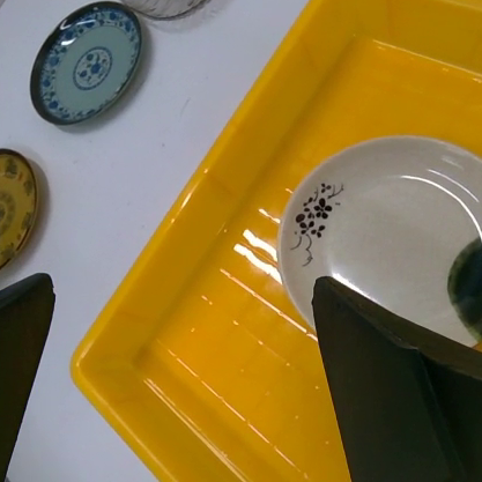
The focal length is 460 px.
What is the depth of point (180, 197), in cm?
33.6
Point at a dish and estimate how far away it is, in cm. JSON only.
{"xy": [408, 219], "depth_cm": 30.9}
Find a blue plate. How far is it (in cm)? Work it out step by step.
Pixel: (87, 61)
Edge pixels: (46, 119), (125, 7)
Span in the image = sqrt((125 - 46)**2 + (119 - 7)**2) = 137 px
Physical span ~ 15.1 cm
Distance from the camera = focal length * physical span / span in the image = 460 * 15.1 / 137 = 50.7 cm
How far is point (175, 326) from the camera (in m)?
0.378
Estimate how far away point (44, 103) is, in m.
0.512
